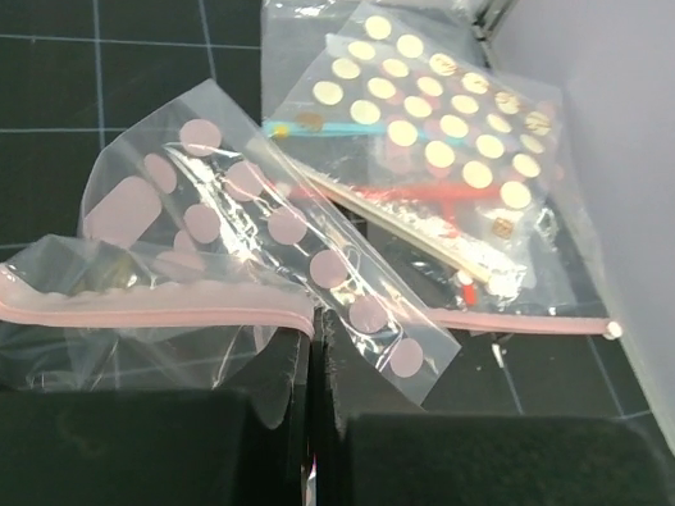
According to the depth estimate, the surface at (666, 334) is 48.9 centimetres from the camera.
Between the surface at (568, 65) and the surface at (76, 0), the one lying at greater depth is the surface at (568, 65).
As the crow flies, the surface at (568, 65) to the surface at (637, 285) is 26.5 centimetres.
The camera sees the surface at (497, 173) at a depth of 49.9 centimetres.
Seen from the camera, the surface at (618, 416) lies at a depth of 44.9 centimetres.
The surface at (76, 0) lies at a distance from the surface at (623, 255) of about 61.2 centimetres.
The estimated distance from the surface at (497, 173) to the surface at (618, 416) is 24.8 centimetres.
